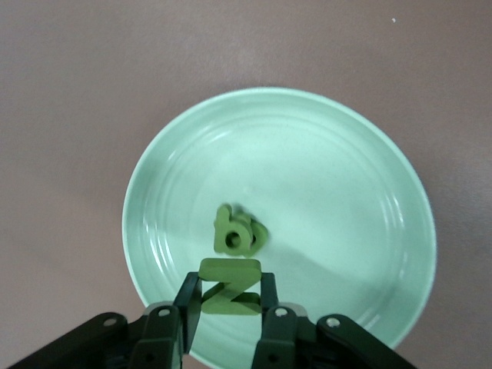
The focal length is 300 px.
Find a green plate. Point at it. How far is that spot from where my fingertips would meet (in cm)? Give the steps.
Where the fingertips would meet: at (229, 300), depth ≈ 16.4 cm
Green plate: at (339, 197), depth ≈ 19.6 cm
Forward = object depth - fingertip depth = 19.6 - 16.4 = 3.2 cm
Right of the fingertips ≈ 7.0 cm
Down from the fingertips ≈ -5.6 cm
Straight-line distance = √(forward² + right² + down²) = √(3.2² + 7.0² + (-5.6)²) = 9.5 cm
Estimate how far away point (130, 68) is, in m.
0.213
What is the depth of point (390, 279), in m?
0.191
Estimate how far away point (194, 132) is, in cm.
19.8
